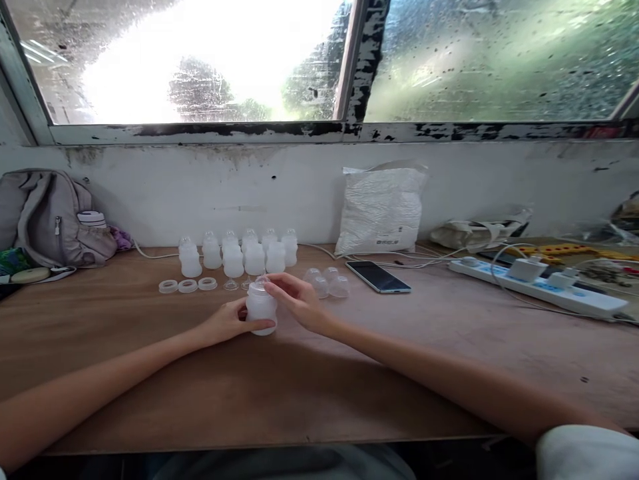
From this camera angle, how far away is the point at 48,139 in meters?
0.381

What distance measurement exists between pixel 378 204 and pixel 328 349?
496mm

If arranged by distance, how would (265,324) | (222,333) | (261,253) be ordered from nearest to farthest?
(222,333), (265,324), (261,253)

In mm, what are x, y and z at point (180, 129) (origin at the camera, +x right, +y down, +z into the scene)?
(-382, -425, 515)

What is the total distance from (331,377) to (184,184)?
0.677 m

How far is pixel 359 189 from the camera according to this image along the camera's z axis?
2.201ft

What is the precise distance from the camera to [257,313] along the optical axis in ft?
1.018

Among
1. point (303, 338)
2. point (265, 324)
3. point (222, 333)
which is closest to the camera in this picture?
point (222, 333)

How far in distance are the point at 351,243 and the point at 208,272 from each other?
0.433 meters

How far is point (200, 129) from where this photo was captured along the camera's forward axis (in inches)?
20.95

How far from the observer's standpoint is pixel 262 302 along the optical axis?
0.307 meters

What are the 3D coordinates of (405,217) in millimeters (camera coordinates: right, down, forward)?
(219, -81, 703)

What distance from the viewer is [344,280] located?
0.489 metres

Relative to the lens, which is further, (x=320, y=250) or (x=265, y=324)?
(x=320, y=250)

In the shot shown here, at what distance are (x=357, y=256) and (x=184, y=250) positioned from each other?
1.637 ft

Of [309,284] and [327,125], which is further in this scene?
[327,125]

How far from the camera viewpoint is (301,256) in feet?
2.288

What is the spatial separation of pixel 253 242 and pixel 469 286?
508 millimetres

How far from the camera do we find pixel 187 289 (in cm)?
40.9

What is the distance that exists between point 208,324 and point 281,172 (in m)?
0.573

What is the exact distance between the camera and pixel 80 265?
41.9cm

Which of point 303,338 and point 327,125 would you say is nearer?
point 303,338

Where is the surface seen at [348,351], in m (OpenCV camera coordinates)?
(0.038, 0.215, 0.341)
